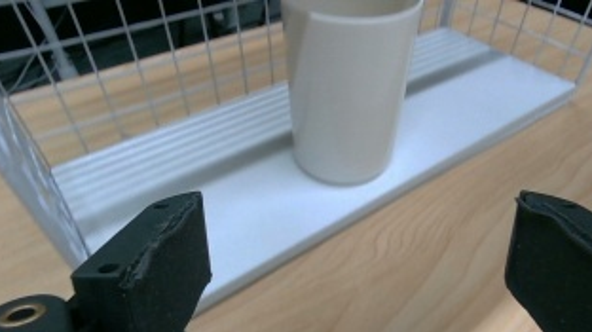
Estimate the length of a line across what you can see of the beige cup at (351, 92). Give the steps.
Real size ≈ 6.3 cm
Opposite edges: (289, 92), (405, 92)
Size in pixels = 405 - 289 = 116 px
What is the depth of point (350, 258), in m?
0.240
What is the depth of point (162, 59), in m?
0.398
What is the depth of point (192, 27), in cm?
197.4
